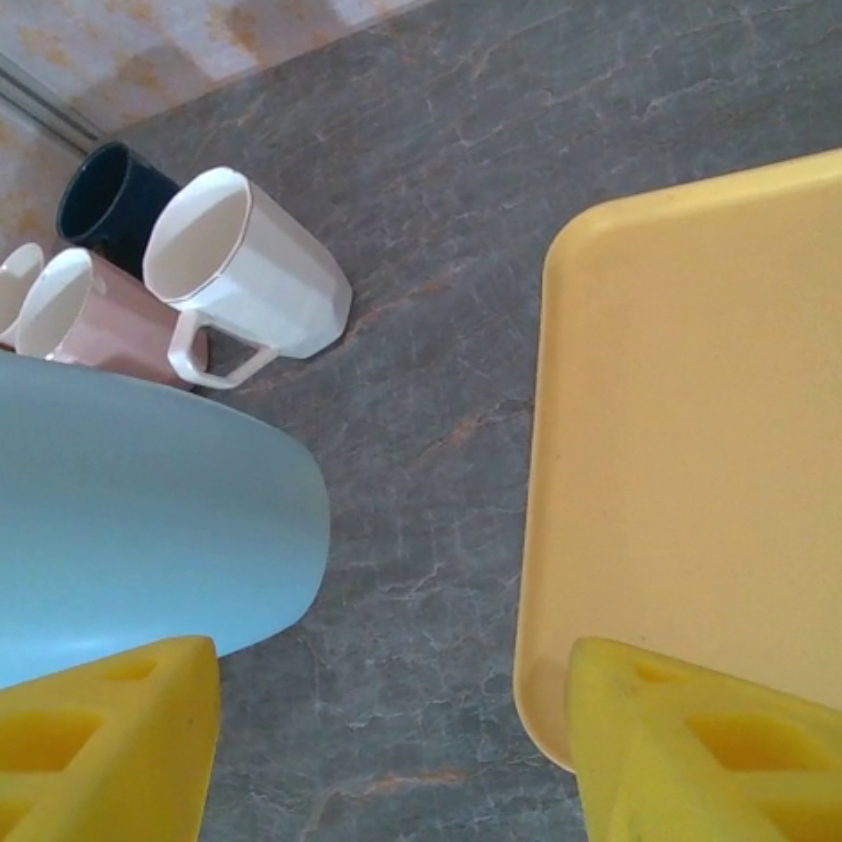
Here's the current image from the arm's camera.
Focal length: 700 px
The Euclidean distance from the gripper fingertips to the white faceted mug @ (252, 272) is 30.8 centimeters.
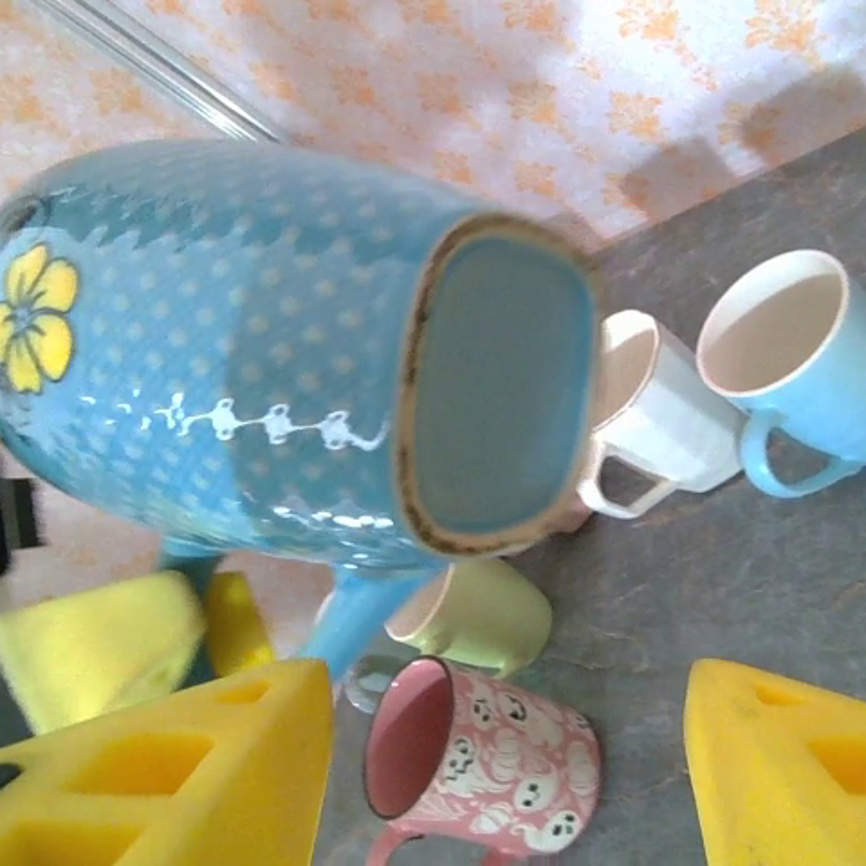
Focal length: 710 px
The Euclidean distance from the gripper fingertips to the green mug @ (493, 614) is 39.5 centimeters.
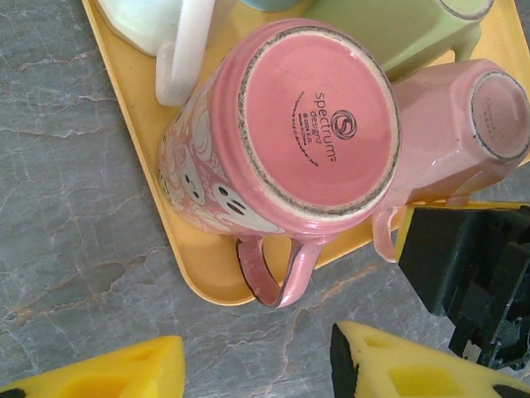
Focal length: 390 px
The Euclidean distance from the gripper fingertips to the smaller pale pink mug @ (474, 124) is 14.9 centimeters.
